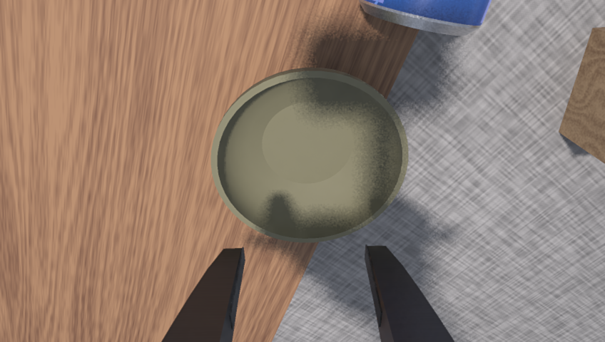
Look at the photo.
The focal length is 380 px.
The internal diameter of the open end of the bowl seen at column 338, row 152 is 9.7 centimetres.
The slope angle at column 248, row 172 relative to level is 33°.
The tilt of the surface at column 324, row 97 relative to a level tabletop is 25°.
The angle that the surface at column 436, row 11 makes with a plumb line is 84°.
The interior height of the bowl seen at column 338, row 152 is 2.6 centimetres.
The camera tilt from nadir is 31°.
